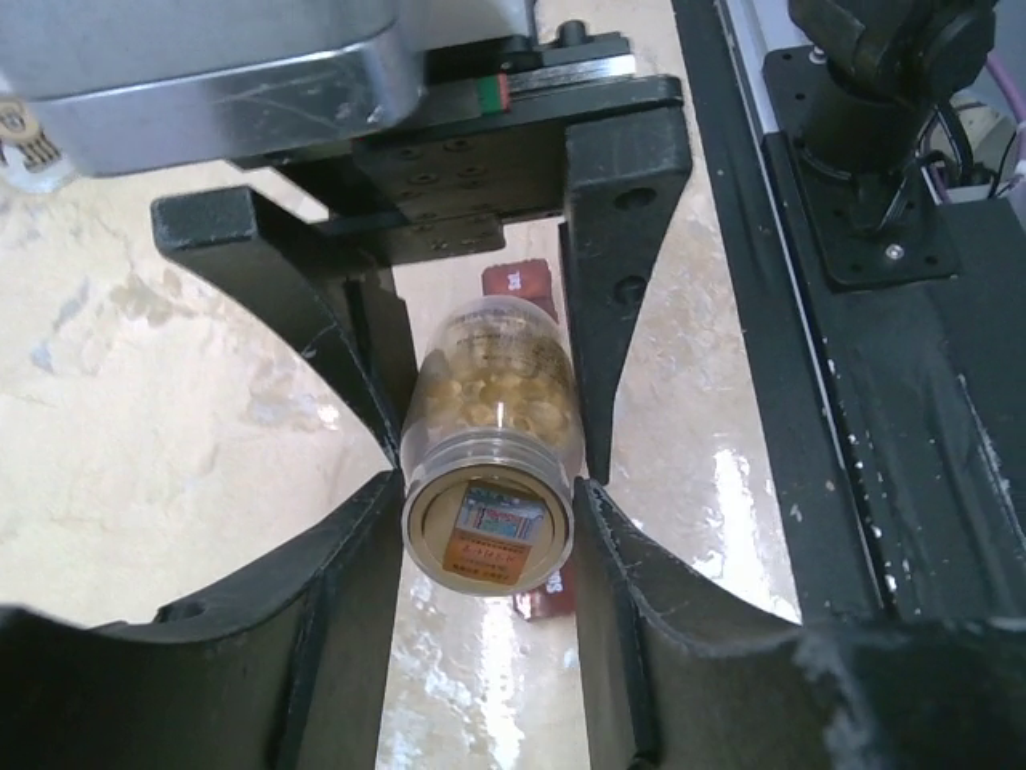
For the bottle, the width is 4.7 cm.
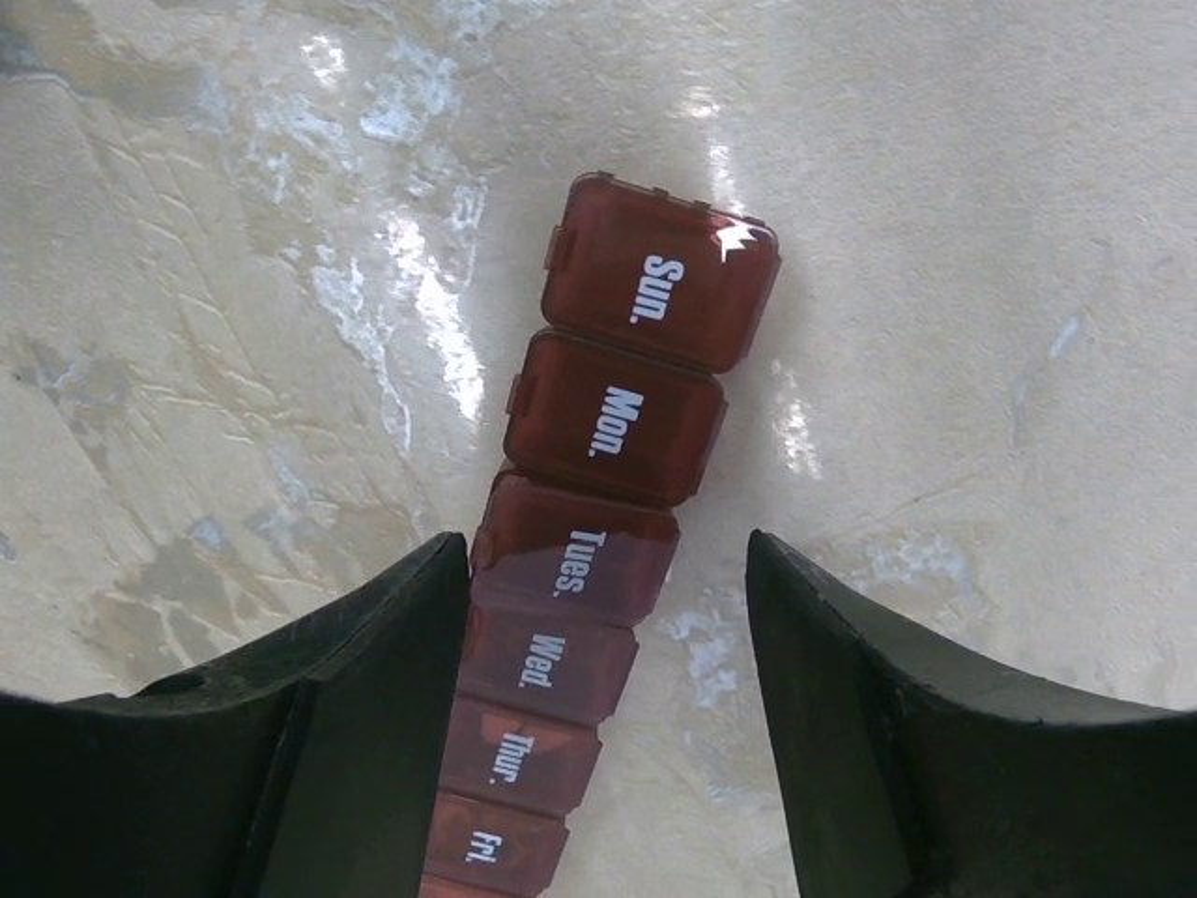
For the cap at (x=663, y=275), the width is 2.6 cm.
